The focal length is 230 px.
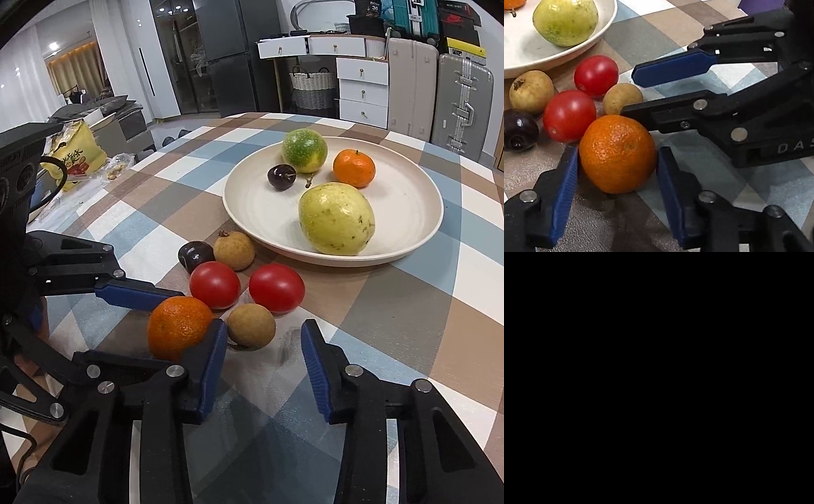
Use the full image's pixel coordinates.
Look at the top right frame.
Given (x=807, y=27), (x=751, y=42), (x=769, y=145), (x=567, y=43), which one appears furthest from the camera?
(x=567, y=43)

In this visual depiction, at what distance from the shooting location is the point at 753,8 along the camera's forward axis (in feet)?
3.972

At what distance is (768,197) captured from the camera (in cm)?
16.0

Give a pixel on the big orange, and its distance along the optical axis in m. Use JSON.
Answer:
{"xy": [618, 153], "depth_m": 0.099}

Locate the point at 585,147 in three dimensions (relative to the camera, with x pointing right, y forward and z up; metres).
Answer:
(-0.033, 0.104, -0.010)

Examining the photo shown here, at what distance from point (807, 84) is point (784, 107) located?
0.063 ft

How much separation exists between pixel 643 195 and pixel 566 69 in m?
0.113

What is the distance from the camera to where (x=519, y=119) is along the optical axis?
11.4 cm

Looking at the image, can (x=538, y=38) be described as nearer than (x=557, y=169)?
No

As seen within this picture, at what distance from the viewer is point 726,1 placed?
35.8cm

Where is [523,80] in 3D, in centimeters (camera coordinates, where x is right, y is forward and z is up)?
(-8.3, 12.4, 2.7)

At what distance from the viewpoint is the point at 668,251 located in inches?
4.73

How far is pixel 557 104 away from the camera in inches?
4.72

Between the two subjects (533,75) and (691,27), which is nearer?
(533,75)

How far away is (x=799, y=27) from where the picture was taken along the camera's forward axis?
0.400 feet

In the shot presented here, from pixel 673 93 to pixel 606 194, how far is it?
10.0 cm

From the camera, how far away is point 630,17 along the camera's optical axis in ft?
0.789

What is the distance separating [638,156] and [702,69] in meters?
0.083
